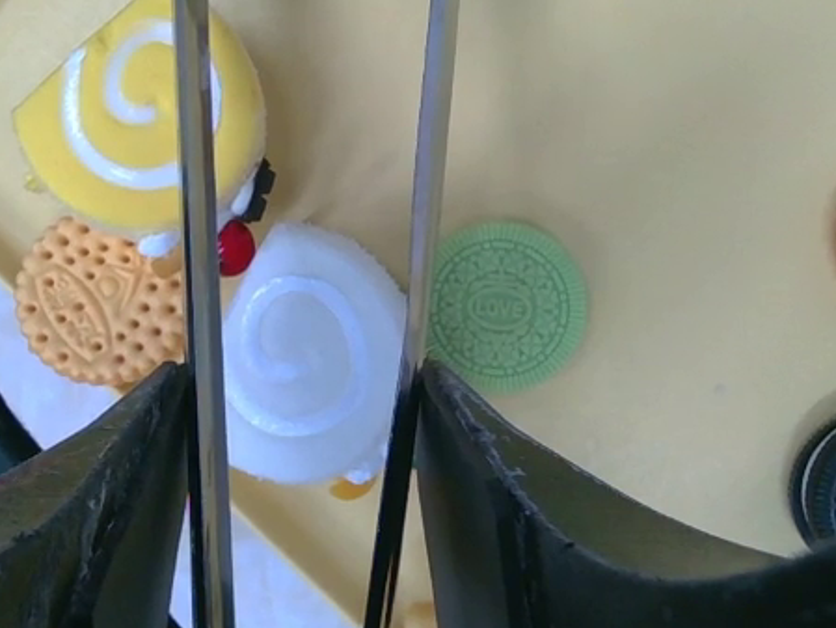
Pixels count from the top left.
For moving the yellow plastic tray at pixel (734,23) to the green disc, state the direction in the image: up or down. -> down
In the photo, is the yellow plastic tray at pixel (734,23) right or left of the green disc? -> right
